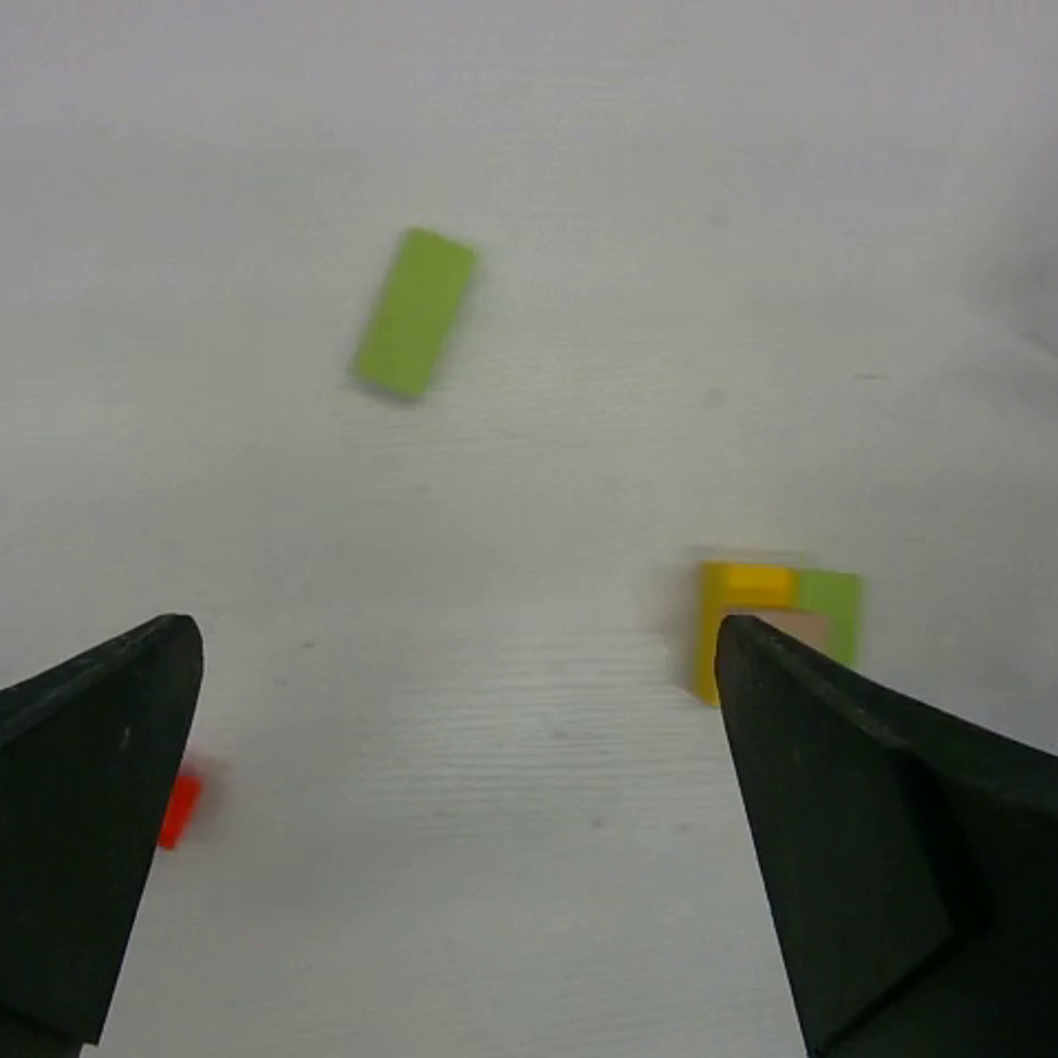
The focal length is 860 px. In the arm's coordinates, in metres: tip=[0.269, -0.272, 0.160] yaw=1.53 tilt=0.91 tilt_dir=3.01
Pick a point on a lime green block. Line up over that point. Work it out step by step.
Lime green block: at (426, 285)
Going straight down, the gripper lands at: (418, 632)
Error right in the image ~ 0.001 m
Error up in the image ~ 0.117 m
Image right, in the arm's axes = (cos(yaw), sin(yaw)) = (cos(1.53), sin(1.53)) = (0.041, 0.999)
Image up, in the arm's axes = (-sin(yaw), cos(yaw)) = (-0.999, 0.041)
Move = error right * image right + error up * image up = 0.001 * (0.041, 0.999) + 0.117 * (-0.999, 0.041) = (-0.117, 0.006) m
New position = tip + move = (0.269, -0.272) + (-0.117, 0.006) = (0.152, -0.266) m
Distance to move = sqrt((-0.117)**2 + 0.006**2) = 0.117 m
Lined up before the move (within 0.02 m)? 0.117 >= 0.02, so no
